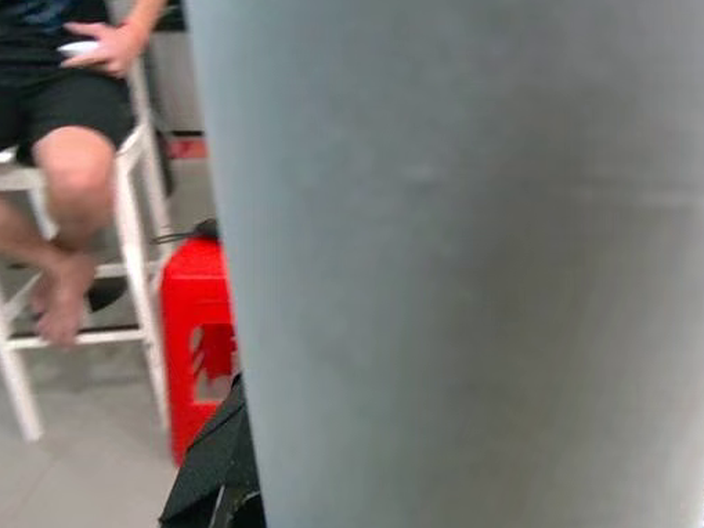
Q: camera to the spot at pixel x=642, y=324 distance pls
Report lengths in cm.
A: Roughly 4.7 cm.
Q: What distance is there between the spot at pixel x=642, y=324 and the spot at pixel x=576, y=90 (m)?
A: roughly 0.021 m
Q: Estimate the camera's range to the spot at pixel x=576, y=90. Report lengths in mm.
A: Approximately 42 mm.
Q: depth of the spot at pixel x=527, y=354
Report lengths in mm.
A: The camera is 49 mm from the spot at pixel x=527, y=354.
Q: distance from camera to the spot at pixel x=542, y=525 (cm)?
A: It's roughly 5.6 cm from the lens.
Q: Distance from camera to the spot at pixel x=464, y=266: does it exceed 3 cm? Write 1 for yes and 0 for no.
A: 1
